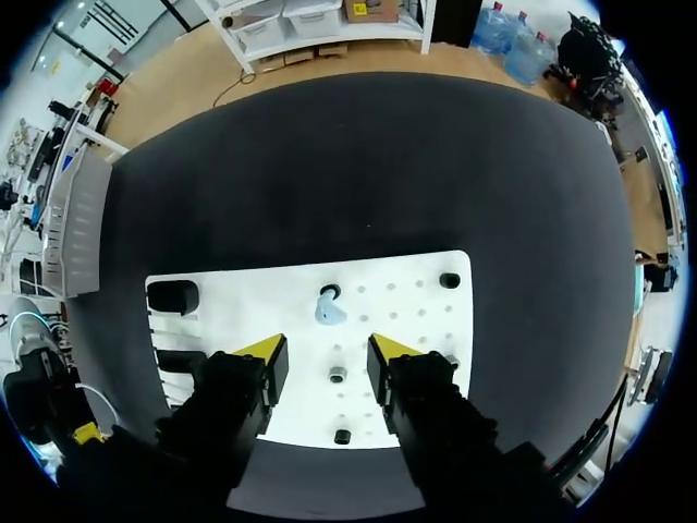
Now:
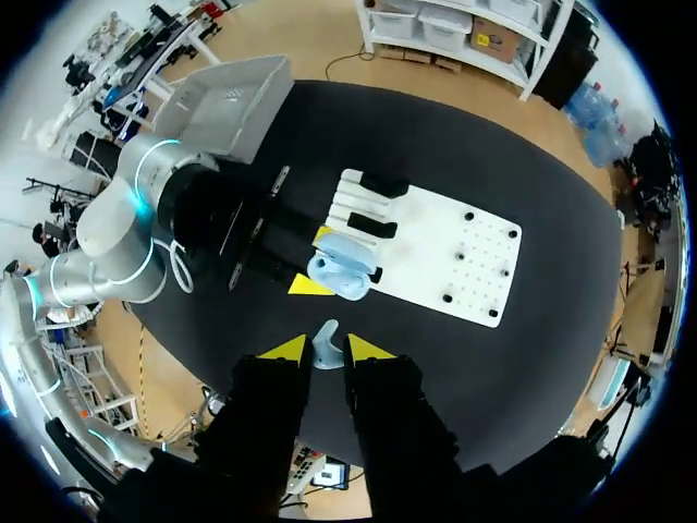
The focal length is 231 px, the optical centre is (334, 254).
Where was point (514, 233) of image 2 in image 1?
[452, 276]
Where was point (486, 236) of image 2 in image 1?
[387, 312]
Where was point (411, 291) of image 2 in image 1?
[283, 434]
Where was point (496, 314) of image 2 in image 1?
hidden
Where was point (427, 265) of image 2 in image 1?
[288, 398]
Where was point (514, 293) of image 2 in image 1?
[482, 374]
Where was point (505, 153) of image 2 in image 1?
[387, 111]
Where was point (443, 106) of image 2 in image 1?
[258, 95]
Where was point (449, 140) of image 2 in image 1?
[268, 146]
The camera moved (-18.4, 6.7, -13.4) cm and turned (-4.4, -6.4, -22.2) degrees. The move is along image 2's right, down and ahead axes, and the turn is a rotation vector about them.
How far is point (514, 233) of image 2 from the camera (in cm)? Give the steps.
In image 1: (452, 276)
Lens distortion: too large to triangulate
Depth by eye ≈ 26.2 cm
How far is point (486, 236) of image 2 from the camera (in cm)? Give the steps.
In image 1: (387, 312)
Lens distortion: too large to triangulate
Depth by eye ≈ 28.2 cm
